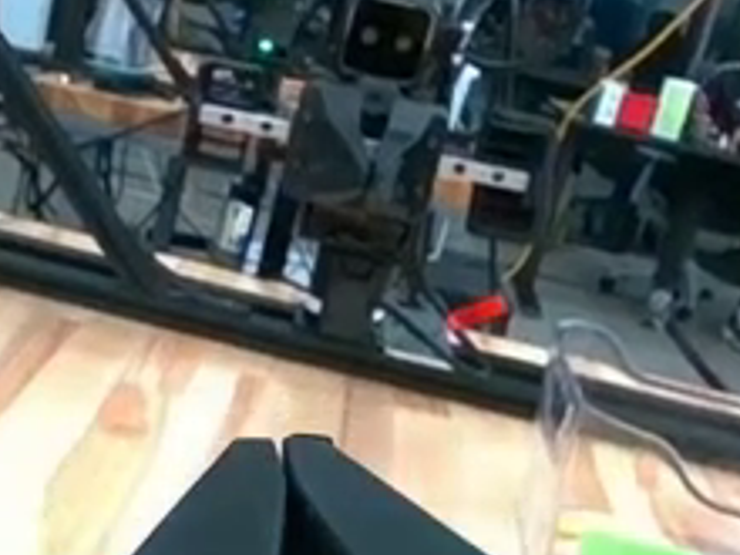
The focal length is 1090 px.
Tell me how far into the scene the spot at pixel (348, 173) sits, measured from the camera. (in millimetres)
579 mm.

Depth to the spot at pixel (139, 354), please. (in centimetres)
70.7 cm.

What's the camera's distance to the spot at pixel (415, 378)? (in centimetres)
77.9 cm.

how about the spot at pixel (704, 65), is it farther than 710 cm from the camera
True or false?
False.

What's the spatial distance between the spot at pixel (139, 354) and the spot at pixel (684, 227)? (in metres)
3.456 m.

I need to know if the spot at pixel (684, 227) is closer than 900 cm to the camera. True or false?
True.

